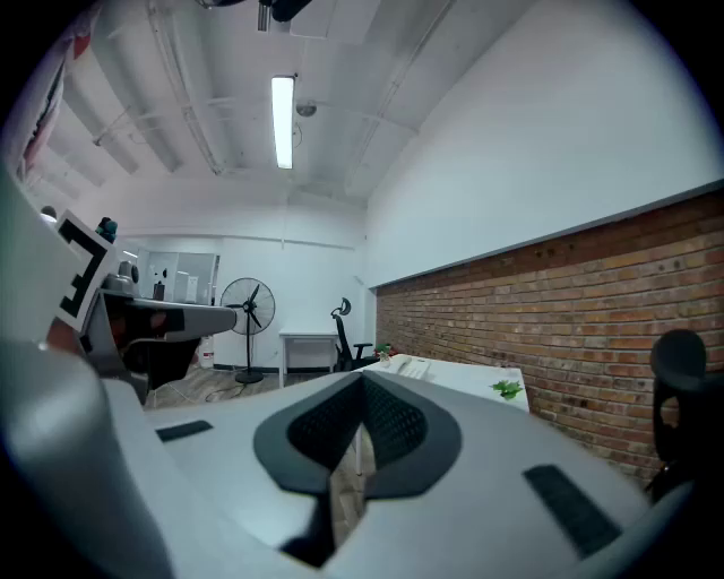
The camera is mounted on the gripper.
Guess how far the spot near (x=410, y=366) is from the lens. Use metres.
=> approximately 0.78 m
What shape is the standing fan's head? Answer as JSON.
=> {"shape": "round"}
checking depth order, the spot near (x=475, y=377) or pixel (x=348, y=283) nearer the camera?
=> the spot near (x=475, y=377)
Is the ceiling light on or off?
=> The ceiling light is on.
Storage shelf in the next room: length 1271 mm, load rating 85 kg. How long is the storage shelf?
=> The storage shelf is 1271 mm long.
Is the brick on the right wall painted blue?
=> No, the brick on the right wall is reddish-brown.
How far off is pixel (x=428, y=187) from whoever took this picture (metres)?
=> approximately 1.41 m
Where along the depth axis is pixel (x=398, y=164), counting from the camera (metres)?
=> approximately 1.95 m
